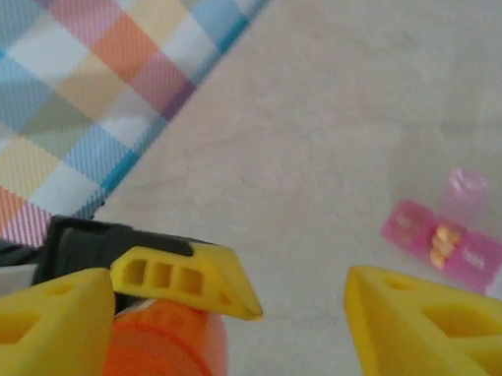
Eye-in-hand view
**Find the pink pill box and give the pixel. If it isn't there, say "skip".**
(445, 244)

